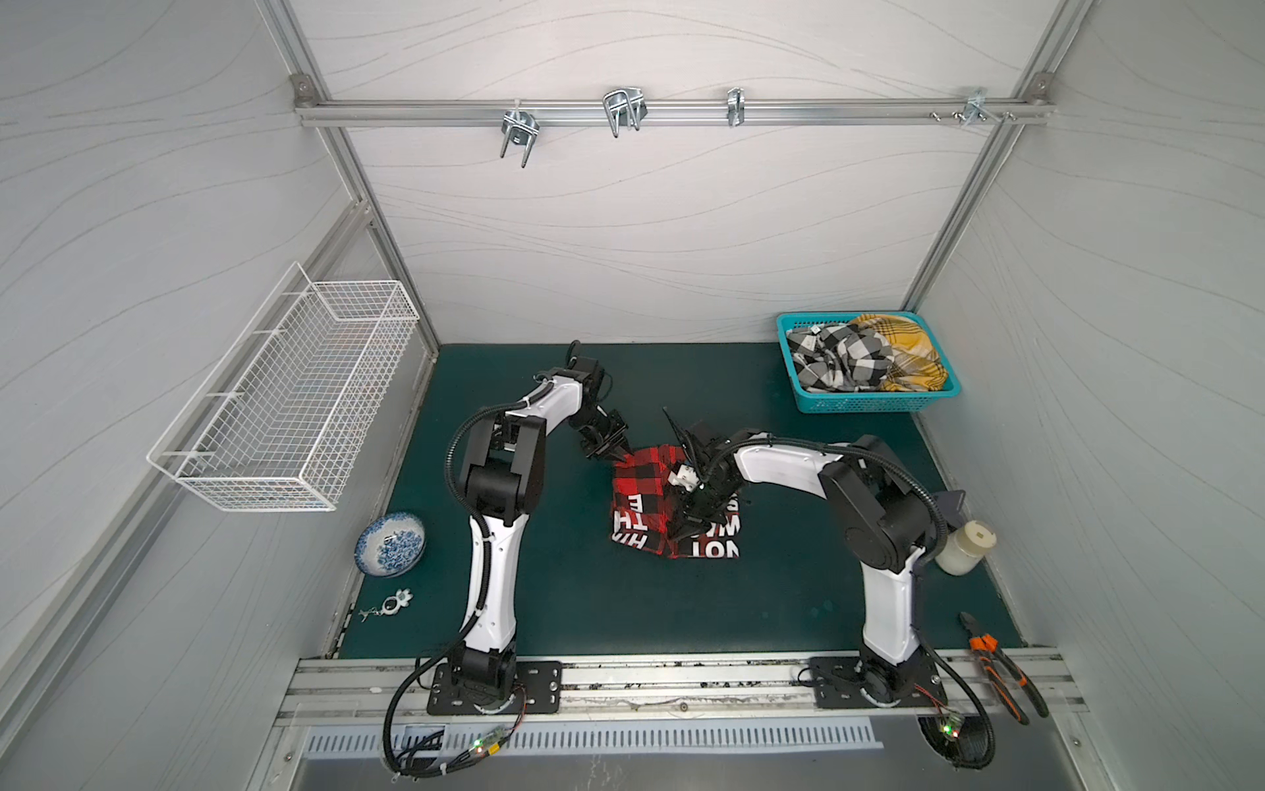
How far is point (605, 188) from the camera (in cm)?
95.1
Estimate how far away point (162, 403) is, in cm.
55.7
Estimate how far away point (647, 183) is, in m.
0.941
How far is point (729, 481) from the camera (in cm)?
74.0
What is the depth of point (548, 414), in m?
0.673
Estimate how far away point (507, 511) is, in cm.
60.6
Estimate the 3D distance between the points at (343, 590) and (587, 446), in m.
0.523
